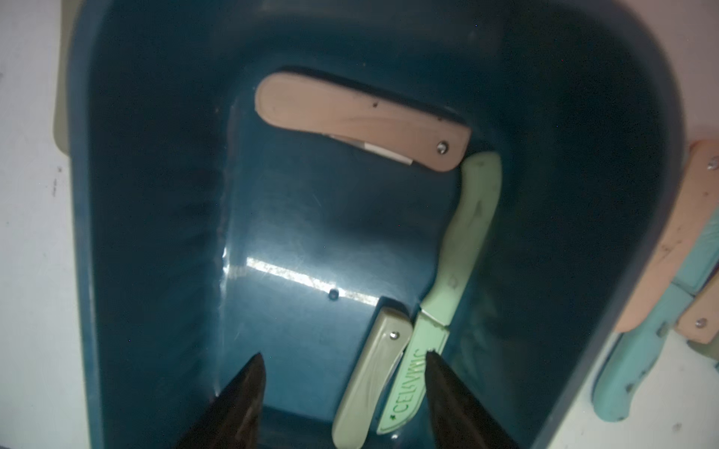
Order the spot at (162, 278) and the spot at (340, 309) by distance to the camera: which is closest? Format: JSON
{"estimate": "spot at (162, 278)"}
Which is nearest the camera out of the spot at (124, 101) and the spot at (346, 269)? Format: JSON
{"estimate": "spot at (124, 101)"}
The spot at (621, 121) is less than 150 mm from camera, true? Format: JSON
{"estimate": true}
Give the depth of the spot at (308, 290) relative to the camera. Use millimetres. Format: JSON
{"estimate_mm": 151}
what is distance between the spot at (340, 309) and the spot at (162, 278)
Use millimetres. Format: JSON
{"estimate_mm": 92}
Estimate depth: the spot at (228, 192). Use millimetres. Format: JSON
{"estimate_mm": 137}
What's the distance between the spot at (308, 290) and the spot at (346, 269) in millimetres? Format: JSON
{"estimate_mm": 26}
